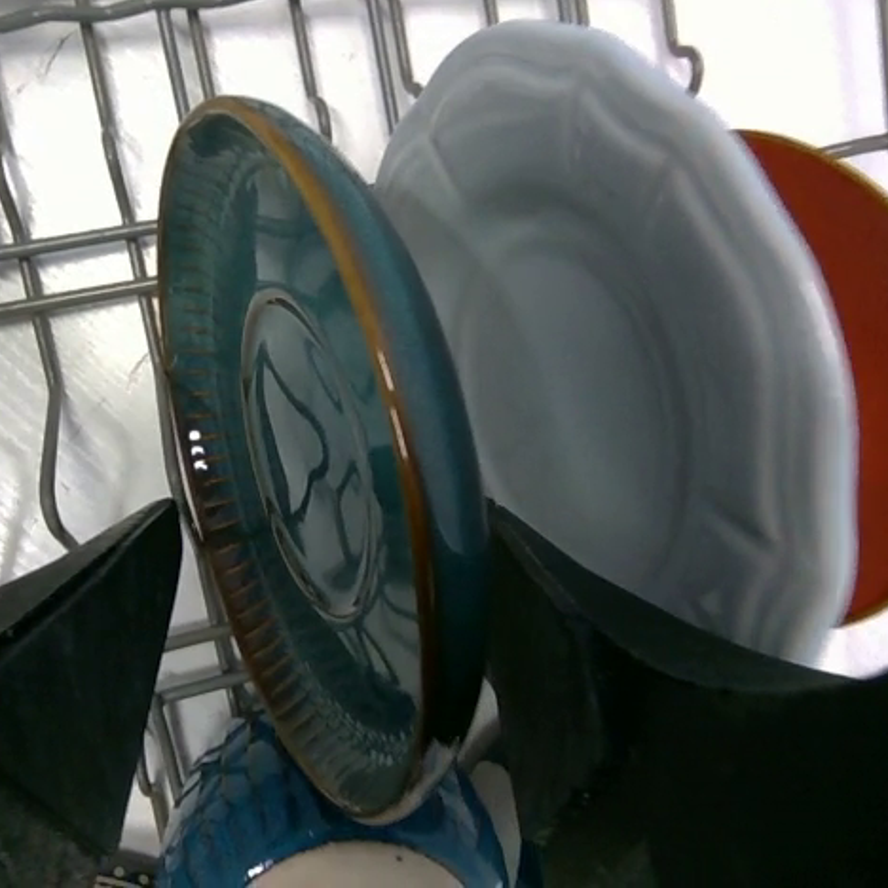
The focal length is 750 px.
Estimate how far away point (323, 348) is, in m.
0.141
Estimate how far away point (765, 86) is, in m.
0.245
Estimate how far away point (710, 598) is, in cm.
11.3
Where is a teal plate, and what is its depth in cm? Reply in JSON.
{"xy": [325, 443], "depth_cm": 15.2}
